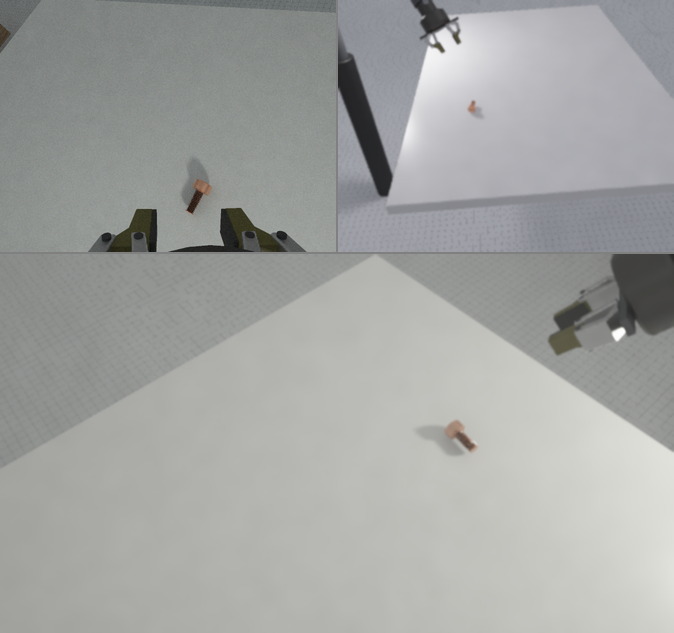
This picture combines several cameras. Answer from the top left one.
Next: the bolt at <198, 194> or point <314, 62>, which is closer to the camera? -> The bolt at <198, 194>, by the look of it.
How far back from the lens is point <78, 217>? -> 14 in from the camera.
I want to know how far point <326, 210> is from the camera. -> Maybe 11 in.
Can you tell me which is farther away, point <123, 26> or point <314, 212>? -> It would be point <123, 26>.
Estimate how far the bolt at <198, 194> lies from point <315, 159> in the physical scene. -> 6 in or so.
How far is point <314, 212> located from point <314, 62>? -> It's about 8 in.
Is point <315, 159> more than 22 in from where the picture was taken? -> Nope.
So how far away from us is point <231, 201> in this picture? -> Estimated at 12 in.
